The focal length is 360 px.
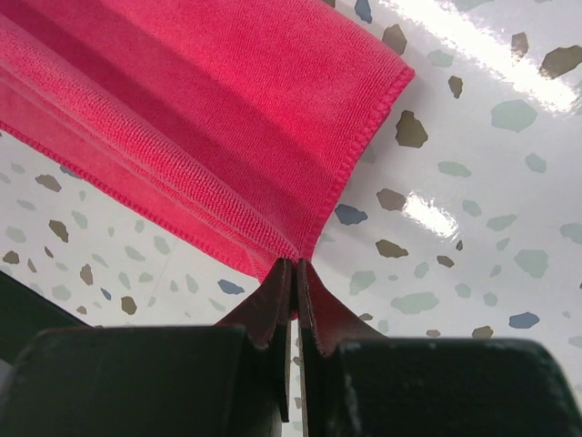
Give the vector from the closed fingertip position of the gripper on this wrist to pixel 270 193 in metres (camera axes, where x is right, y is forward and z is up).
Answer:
(-0.012, 0.027, 0.033)

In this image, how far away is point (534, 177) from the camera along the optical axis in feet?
0.579

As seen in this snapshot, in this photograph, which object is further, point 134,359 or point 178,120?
point 178,120

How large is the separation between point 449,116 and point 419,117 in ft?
0.046

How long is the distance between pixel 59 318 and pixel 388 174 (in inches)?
12.01

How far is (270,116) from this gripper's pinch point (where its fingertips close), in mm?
81

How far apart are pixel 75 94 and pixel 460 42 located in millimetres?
164

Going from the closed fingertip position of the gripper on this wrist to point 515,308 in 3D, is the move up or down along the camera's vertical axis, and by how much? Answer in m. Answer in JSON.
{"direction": "down", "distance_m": 0.032}

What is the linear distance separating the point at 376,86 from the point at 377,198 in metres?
0.062

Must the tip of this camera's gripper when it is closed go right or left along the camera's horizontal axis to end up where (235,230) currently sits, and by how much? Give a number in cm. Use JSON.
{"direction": "left", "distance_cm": 2.4}

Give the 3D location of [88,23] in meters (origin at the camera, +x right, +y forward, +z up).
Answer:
(-0.110, 0.186, 0.105)

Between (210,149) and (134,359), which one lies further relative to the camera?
(210,149)

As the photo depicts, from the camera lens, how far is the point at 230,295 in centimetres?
25.7

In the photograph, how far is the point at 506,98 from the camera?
6.51 inches

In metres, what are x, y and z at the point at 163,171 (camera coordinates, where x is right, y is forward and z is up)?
(-0.052, 0.139, 0.020)

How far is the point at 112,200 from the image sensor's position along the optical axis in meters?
0.246

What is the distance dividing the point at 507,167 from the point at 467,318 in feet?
0.314

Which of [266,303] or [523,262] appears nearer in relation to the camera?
[266,303]

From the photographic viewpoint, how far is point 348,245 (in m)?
0.217

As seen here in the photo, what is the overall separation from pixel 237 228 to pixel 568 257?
0.175m

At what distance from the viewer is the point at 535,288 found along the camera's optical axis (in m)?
0.201

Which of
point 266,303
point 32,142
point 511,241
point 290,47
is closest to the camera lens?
point 266,303

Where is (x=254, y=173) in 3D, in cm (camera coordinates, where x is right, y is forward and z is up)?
(-2.2, 17.8, 2.5)

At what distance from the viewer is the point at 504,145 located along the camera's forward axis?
174 mm

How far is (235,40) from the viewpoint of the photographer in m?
0.176

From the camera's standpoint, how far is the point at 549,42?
0.501ft

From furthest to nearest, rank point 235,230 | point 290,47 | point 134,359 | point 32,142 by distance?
point 32,142
point 290,47
point 235,230
point 134,359
